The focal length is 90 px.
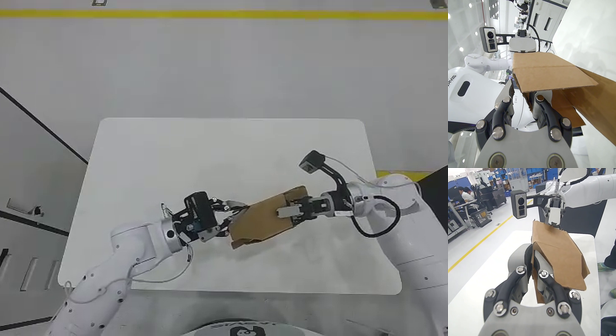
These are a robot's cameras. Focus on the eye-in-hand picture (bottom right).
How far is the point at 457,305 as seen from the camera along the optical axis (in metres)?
0.361

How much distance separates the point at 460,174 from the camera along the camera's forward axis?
4643 millimetres

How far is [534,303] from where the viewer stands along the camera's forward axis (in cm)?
31.9

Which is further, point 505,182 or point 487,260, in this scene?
point 505,182

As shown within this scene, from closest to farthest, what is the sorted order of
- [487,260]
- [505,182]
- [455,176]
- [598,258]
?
[487,260], [598,258], [455,176], [505,182]

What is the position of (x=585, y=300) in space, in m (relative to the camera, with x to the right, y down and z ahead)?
(0.188, 0.171, 0.290)

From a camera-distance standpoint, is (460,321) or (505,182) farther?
(505,182)

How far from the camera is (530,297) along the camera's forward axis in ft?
1.109

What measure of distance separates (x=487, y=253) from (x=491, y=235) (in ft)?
2.243

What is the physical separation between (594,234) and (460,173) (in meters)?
7.768

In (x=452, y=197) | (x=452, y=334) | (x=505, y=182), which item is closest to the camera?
(x=452, y=334)

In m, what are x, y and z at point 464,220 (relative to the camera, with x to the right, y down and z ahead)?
(-2.263, -1.044, 2.739)

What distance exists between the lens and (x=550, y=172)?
5519 mm

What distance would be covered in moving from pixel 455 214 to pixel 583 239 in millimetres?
3238

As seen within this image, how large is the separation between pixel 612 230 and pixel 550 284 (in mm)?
2110

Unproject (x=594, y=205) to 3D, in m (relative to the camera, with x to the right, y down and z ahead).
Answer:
(0.641, -0.472, 0.826)

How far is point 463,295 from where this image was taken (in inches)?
15.38

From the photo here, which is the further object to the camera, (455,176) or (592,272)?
(455,176)

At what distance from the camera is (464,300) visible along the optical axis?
37.4cm

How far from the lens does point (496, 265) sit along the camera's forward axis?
495mm

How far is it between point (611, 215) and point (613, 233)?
2.639ft

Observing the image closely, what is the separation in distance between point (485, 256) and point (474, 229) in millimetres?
1579

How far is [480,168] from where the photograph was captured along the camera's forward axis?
5107 millimetres
